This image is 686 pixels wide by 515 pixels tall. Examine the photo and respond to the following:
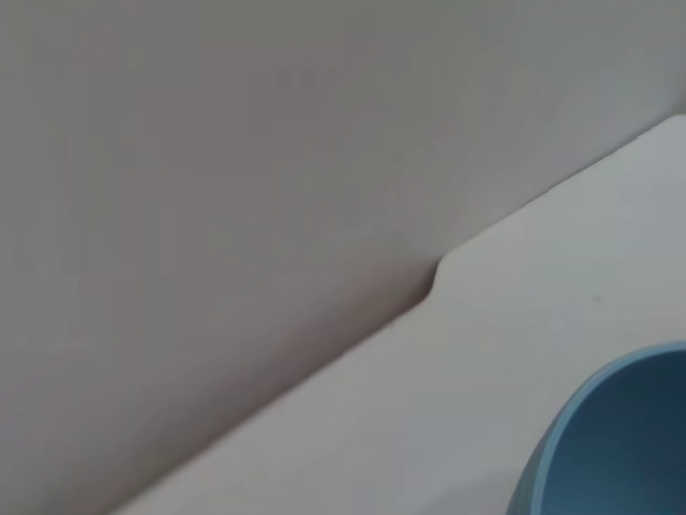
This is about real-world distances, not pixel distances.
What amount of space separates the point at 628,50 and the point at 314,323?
1.136 feet

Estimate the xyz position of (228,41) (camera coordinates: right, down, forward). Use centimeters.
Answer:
(-4.4, -9.1, 27.2)

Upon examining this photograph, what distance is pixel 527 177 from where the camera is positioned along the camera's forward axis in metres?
0.51

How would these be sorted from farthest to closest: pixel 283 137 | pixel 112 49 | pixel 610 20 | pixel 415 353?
pixel 610 20 → pixel 415 353 → pixel 283 137 → pixel 112 49

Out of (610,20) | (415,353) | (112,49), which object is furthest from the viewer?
(610,20)

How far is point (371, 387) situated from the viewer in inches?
14.62

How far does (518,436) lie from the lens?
13.50 inches

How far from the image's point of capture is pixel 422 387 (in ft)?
1.22

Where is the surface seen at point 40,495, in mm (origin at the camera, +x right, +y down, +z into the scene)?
(-139, 111, 311)

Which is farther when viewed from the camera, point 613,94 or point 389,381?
point 613,94

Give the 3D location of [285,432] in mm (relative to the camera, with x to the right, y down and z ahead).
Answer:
(-27, 92, 347)

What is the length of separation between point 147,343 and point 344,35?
0.17 m

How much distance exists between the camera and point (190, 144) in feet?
0.92

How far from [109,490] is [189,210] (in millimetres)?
156

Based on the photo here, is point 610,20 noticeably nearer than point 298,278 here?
No

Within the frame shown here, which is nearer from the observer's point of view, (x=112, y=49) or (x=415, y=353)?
(x=112, y=49)

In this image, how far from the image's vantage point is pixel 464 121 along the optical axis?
0.41 metres

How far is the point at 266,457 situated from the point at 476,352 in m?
0.14

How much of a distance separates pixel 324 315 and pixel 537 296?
14.4cm

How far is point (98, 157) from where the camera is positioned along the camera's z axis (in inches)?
10.07

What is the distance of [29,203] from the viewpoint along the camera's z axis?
9.67 inches

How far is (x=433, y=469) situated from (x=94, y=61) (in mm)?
240

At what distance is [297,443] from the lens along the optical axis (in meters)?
0.34
